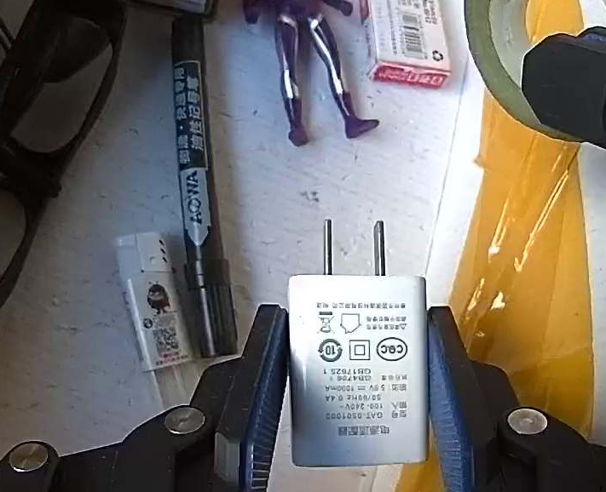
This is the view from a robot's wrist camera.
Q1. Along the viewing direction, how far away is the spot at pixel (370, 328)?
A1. 11.0 cm

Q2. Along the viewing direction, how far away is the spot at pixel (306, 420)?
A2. 10.8 cm

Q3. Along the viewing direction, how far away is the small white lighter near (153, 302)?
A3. 17.5 cm

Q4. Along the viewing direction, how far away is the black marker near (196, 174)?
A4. 18.4 cm

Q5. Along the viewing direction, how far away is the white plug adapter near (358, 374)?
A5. 10.8 cm

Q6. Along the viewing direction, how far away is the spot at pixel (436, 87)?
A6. 22.9 cm

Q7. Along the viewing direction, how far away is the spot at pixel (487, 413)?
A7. 8.2 cm

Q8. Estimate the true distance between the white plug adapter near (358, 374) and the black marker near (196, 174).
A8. 10.4 cm

